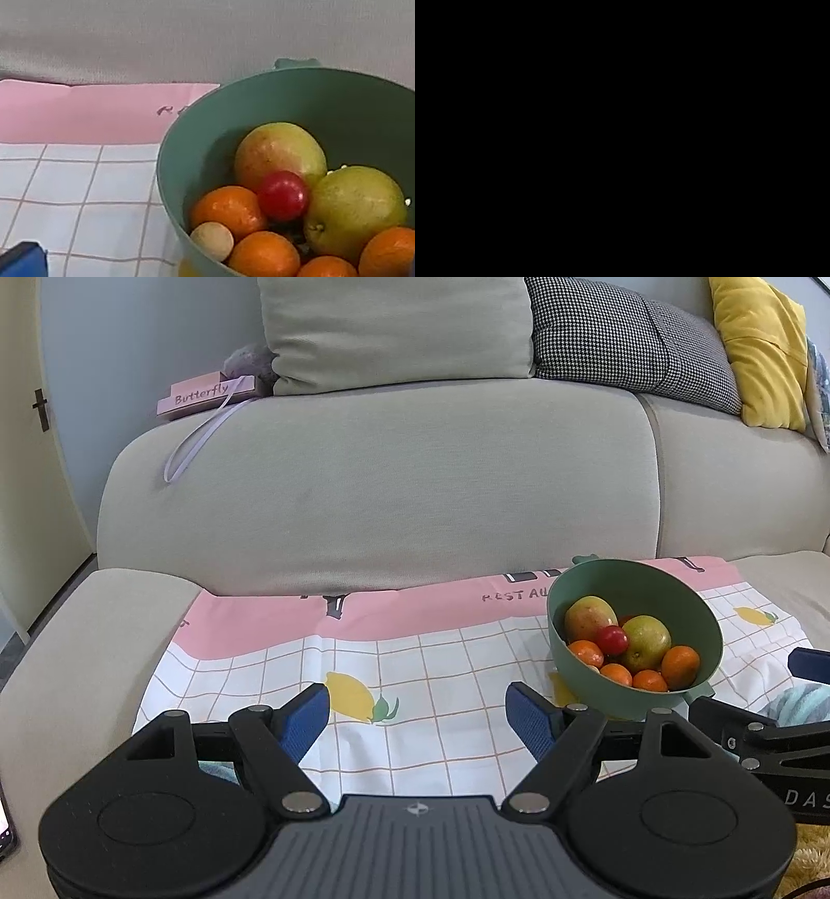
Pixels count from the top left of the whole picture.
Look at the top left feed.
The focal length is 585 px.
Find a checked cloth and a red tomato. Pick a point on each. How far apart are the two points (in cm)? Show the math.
Checked cloth: at (83, 272), depth ≈ 35.8 cm
Red tomato: at (283, 194), depth ≈ 34.6 cm
Offset across the image ≈ 13.7 cm
Depth offset = 35.8 - 34.6 = 1.2 cm
Distance = √(offset across the image² + depth offset²) = √(13.7² + 1.2²) = 13.8 cm
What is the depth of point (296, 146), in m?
0.380
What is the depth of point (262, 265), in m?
0.322
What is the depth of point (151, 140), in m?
0.469
